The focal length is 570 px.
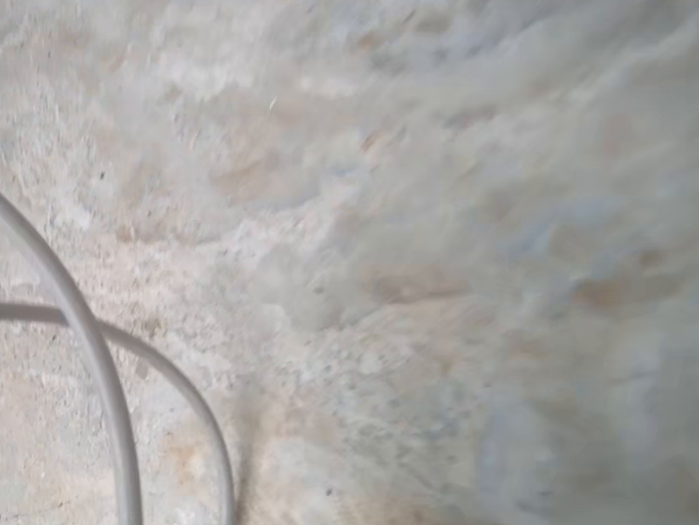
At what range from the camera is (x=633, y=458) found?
5.48 inches

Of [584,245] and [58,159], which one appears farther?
[58,159]

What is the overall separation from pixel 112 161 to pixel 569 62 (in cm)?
13.6

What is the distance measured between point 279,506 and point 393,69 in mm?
117

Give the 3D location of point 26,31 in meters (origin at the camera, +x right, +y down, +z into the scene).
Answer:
(-0.143, -0.100, 0.235)

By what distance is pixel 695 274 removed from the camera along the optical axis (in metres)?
0.147

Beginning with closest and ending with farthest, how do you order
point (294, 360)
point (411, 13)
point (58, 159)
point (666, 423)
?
point (666, 423), point (294, 360), point (411, 13), point (58, 159)

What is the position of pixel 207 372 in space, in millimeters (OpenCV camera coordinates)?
(-42, 31, 166)

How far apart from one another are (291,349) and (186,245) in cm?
4.9

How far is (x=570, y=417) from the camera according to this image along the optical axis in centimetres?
14.4

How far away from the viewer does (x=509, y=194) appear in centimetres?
16.1

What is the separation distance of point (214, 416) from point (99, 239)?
77 mm

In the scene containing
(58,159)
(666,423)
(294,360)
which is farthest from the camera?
(58,159)

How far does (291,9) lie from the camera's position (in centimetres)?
19.5

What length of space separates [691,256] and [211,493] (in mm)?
118

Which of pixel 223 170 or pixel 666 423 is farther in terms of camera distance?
pixel 223 170

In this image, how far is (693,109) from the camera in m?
0.157

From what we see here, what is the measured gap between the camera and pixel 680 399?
0.462 ft

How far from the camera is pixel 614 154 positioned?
0.158 metres

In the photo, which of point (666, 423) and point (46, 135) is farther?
point (46, 135)

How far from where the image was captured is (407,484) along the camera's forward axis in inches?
5.74

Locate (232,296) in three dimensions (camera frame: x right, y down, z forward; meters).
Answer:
(-0.035, 0.010, 0.171)
